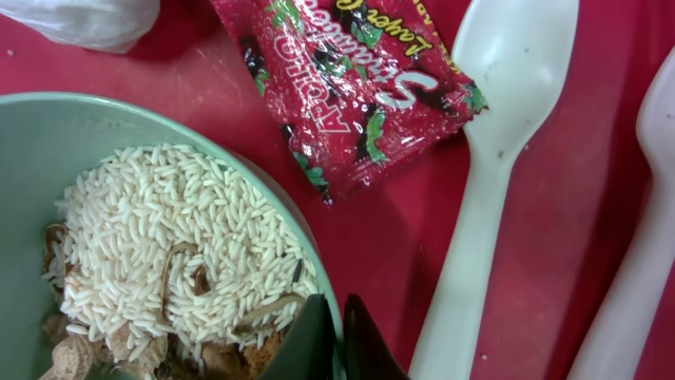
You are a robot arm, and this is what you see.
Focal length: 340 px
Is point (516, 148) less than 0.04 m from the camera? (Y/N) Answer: N
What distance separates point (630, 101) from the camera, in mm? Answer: ~106 mm
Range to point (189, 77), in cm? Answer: ~10.9 cm
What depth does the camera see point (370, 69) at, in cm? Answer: ~9.7 cm
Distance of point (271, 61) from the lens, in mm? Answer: ~100 mm
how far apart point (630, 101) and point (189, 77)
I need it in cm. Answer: ~13.9 cm
